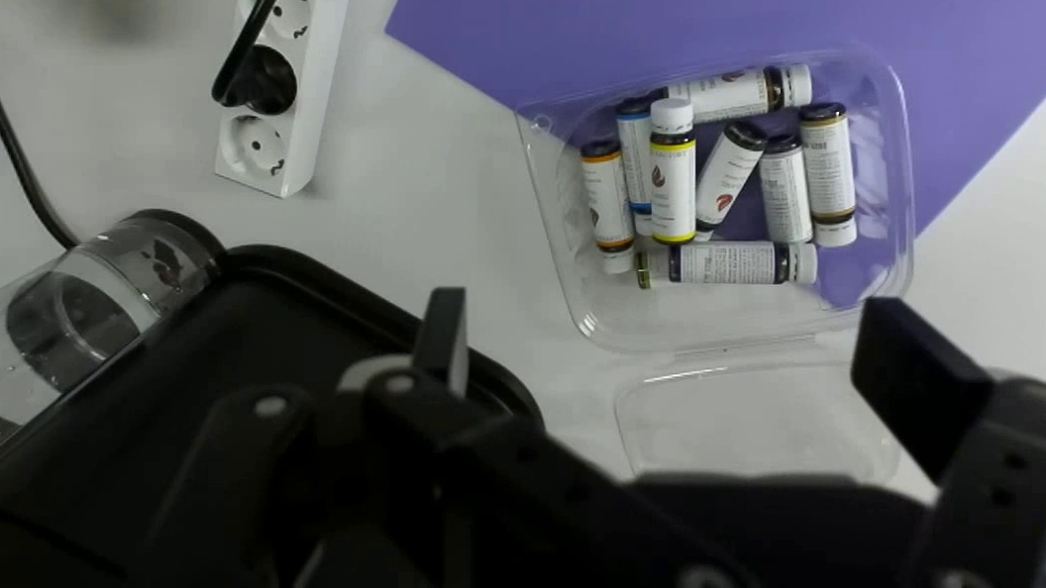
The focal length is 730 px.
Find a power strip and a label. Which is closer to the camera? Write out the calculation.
Power strip: at (267, 144), depth ~ 43.7 cm
Label: at (672, 178), depth ~ 38.2 cm
Depths: 38.2 < 43.7
Closer to the camera: label
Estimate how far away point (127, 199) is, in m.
0.502
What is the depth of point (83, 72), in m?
0.470
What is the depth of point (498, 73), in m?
0.423
